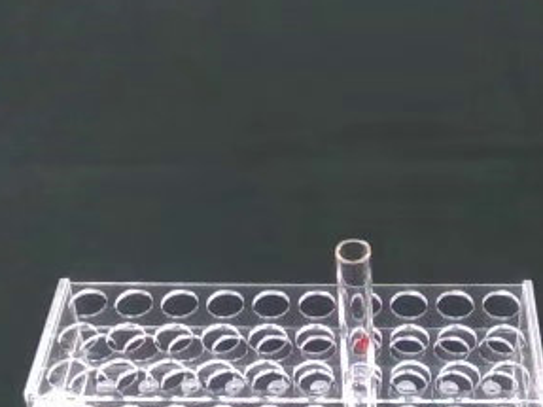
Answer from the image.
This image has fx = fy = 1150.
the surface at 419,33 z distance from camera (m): 0.930
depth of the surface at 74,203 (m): 0.785
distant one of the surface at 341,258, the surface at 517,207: surface at 517,207
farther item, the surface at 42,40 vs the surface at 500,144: surface at 42,40
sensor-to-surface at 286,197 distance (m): 0.779
